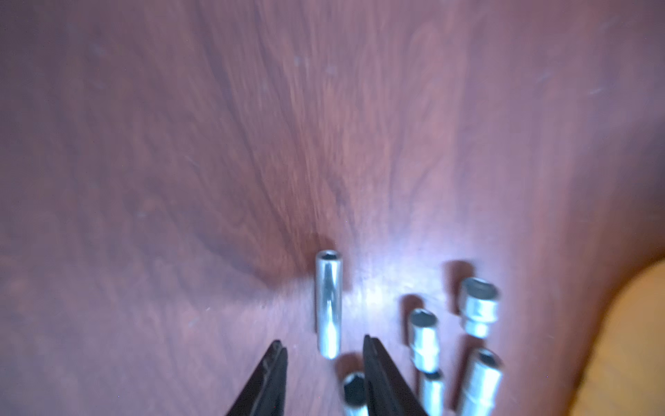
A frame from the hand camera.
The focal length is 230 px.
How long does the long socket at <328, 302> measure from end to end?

5.1 cm

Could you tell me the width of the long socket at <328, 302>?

1.2 cm

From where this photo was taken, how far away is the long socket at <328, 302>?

10.6 cm

